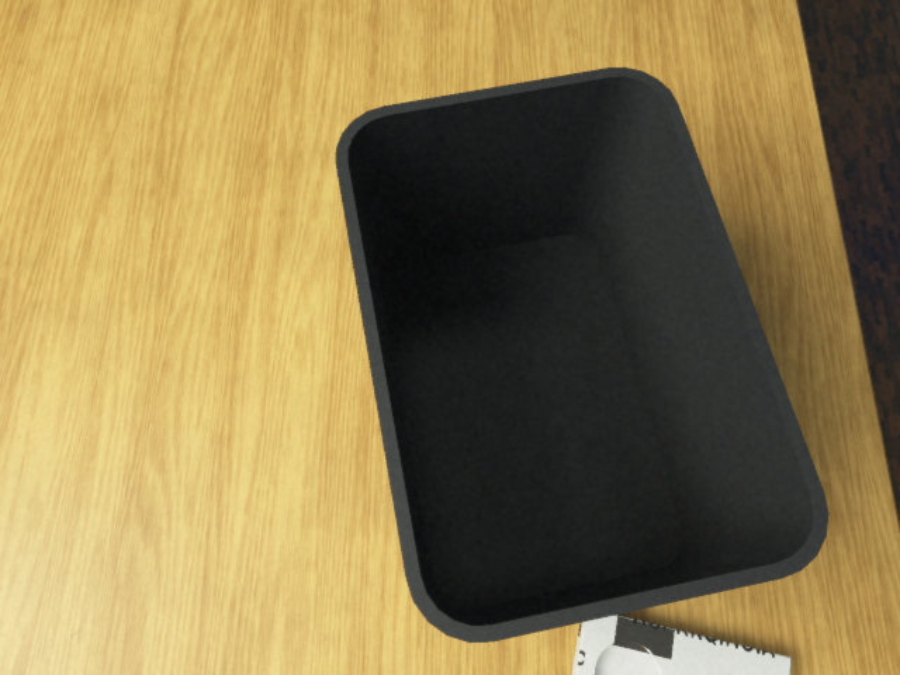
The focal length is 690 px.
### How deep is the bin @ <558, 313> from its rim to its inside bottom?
approximately 11 centimetres

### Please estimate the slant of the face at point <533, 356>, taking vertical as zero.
approximately 90 deg

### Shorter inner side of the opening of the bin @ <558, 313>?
approximately 10 centimetres

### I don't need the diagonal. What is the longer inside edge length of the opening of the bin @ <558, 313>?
approximately 16 centimetres

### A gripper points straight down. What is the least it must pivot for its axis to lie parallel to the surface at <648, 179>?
approximately 0 deg

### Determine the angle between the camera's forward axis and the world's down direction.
approximately 19 deg

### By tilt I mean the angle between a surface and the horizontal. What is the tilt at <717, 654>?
approximately 0 deg

